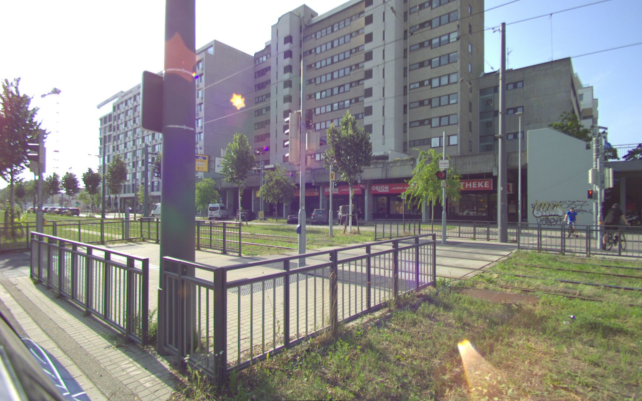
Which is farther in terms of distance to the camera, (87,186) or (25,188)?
(25,188)

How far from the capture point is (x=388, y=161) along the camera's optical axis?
44.8 metres

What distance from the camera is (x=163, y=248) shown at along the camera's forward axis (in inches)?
444

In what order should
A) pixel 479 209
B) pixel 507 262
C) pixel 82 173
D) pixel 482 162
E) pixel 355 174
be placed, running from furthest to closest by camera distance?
pixel 82 173 → pixel 479 209 → pixel 482 162 → pixel 355 174 → pixel 507 262

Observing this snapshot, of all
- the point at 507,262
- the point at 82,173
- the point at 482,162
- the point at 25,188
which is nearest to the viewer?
the point at 507,262

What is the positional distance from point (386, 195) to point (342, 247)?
33.6 metres

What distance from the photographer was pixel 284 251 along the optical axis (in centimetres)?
1116

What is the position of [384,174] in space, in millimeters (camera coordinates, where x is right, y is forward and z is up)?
(7614, 36981, 2621)

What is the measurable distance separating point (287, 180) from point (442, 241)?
1095 inches

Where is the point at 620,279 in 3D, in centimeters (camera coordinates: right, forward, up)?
(655, 717, -167)

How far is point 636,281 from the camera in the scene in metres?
6.97

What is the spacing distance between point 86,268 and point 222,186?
50927 mm

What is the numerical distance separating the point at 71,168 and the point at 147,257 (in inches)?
2055

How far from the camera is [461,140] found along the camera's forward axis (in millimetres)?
44756

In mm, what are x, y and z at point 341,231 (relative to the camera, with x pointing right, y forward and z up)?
(1403, 18471, -1729)

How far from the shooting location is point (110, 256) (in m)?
9.67

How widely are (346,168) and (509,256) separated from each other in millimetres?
9940

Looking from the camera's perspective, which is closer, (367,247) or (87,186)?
(367,247)

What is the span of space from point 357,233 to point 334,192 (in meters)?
25.1

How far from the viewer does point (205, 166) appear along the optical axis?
37.2 metres

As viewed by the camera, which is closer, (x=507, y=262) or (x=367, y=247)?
(x=507, y=262)

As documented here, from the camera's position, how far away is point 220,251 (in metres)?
10.5

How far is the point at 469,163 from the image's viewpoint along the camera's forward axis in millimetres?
31205
